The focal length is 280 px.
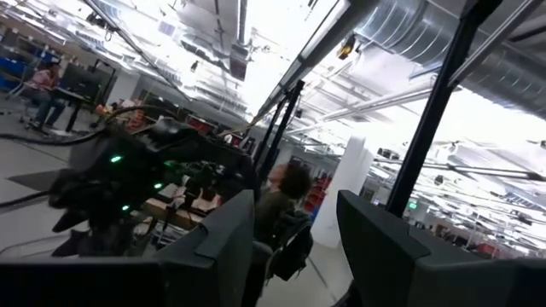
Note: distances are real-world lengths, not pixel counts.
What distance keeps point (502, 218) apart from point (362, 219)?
20.061 feet

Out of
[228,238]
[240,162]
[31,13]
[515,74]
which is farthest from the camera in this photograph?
[31,13]

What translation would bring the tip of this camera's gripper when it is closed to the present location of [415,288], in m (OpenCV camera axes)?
(0.020, 0.009, -0.052)

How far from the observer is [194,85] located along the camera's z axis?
5195mm

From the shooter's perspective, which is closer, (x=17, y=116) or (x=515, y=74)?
(x=515, y=74)

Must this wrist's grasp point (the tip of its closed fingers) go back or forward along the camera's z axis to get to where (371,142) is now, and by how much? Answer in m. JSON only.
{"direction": "forward", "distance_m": 4.622}

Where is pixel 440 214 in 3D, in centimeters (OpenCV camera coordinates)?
(297.1, 105.8, 491.1)

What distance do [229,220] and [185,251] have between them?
0.059ft

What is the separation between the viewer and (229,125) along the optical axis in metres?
5.286

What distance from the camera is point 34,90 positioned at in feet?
15.456

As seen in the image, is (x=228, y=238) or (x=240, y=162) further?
(x=240, y=162)

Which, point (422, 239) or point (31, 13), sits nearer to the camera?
point (422, 239)

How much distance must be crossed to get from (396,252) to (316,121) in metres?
5.412

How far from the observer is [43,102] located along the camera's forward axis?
15.536ft

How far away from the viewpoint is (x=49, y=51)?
476.0cm

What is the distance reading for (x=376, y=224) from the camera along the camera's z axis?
2.92 inches

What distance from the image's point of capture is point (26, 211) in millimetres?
2503

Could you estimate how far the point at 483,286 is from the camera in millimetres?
42

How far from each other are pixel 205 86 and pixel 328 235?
11.867ft

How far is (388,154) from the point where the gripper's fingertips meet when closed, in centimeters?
557.5

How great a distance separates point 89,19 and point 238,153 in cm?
584.7

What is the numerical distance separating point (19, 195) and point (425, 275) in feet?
12.043

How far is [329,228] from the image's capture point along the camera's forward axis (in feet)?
16.654

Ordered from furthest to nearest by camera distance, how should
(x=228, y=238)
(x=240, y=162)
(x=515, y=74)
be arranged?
(x=515, y=74) → (x=240, y=162) → (x=228, y=238)

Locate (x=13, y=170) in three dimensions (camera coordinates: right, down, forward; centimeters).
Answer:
(-300.8, 16.9, 314.2)

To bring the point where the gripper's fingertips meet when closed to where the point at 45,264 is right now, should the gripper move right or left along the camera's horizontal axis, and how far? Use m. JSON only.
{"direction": "left", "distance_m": 0.038}

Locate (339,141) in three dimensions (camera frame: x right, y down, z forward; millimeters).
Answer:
(1256, -264, 5406)
